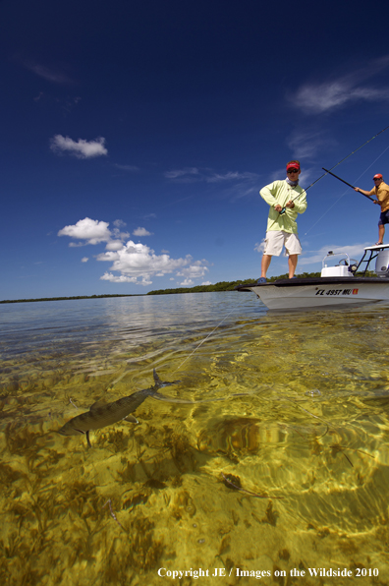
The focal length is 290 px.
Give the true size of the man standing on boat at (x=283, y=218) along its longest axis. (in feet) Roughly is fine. Approx. 6 ft.
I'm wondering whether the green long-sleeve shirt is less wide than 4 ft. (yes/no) Yes.
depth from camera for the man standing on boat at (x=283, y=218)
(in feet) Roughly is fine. Approx. 14 ft.
